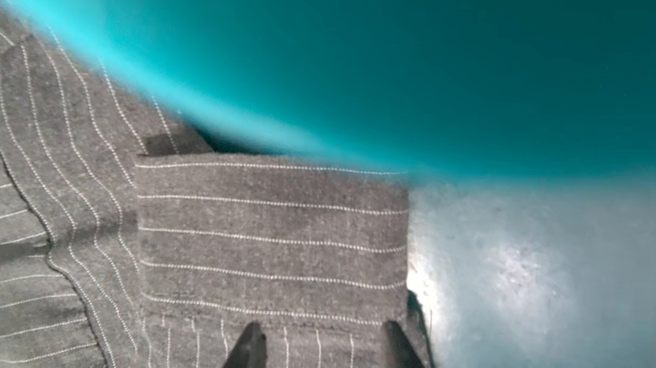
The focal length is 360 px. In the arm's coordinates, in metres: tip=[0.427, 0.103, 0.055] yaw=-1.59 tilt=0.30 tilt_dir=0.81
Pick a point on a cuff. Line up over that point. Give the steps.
Cuff: pixel (273, 233)
Where the gripper would land: (326, 268)
Gap right in the image ≈ -0.019 m
Gap up in the image ≈ 0.011 m
Image right, in the arm's axes = (cos(yaw), sin(yaw)) = (cos(-1.59), sin(-1.59)) = (-0.019, -1.000)
Image up, in the arm's axes = (-sin(yaw), cos(yaw)) = (1.000, -0.019)
Move = gap right * image right + gap up * image up = -0.019 * (-0.019, -1.000) + 0.011 * (1.000, -0.019) = (0.011, 0.019) m
Goal = tip + move = (0.427, 0.103) + (0.011, 0.019) = (0.438, 0.122) m
Distance to move = sqrt(0.011^2 + 0.019^2) = 0.022 m
Already lined up (within 0.02 m)? 0.022 >= 0.02, so no
